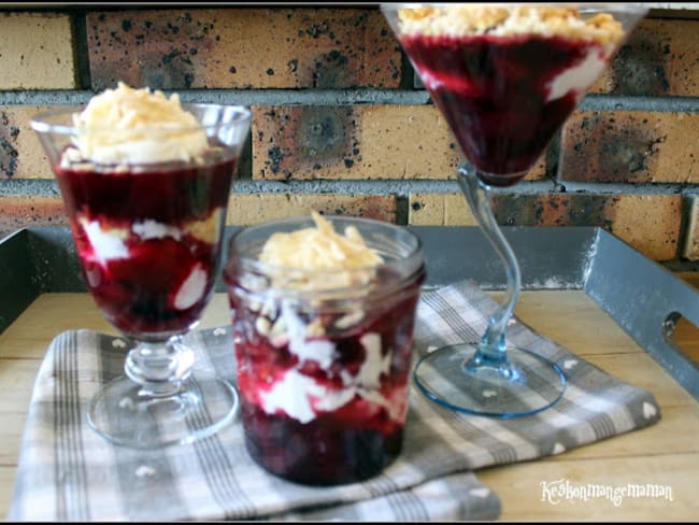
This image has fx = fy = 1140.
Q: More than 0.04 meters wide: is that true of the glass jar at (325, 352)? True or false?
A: True
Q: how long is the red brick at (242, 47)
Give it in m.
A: Around 0.194 meters
